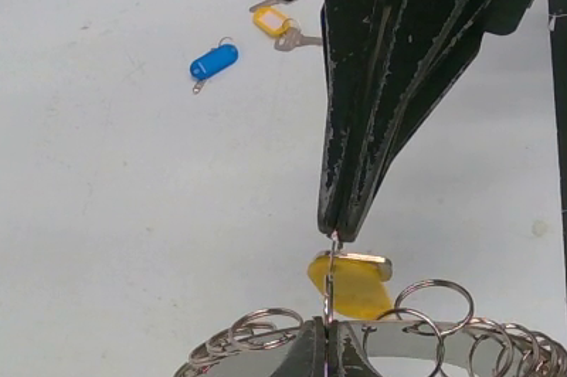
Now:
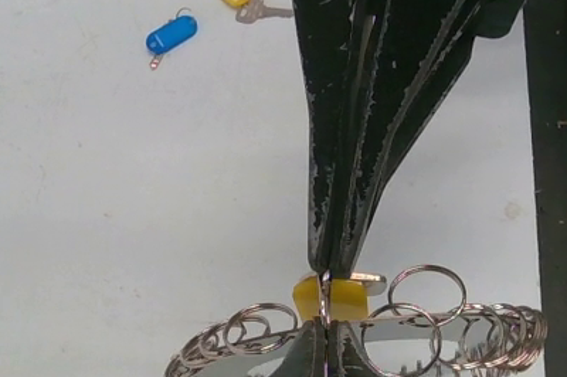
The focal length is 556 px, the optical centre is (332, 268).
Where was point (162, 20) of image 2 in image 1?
[205, 49]
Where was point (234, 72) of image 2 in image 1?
[272, 97]
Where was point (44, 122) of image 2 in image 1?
[93, 142]
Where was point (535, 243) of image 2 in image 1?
[562, 260]
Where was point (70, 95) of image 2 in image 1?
[117, 118]
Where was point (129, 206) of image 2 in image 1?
[169, 221]
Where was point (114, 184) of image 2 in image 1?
[155, 200]
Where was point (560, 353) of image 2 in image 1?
out of view
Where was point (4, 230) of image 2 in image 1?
[52, 242]
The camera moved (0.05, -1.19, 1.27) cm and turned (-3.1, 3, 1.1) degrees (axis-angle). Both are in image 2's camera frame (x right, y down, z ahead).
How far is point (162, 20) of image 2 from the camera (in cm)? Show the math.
In image 1: (205, 49)
Lens distortion: small
Corrected for the turn = (205, 49) rotated by (3.1, -3, -1.1) degrees = (166, 13)
Disparity in y = 13 − 20 = -7 px, too small to triangulate
Estimated depth ≈ 50.2 cm
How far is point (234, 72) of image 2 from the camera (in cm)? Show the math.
In image 1: (272, 97)
Lens distortion: small
Corrected for the turn = (272, 97) rotated by (3.1, -3, -1.1) degrees = (237, 64)
Disparity in y = 64 − 72 = -8 px, too small to triangulate
Estimated depth ≈ 46.7 cm
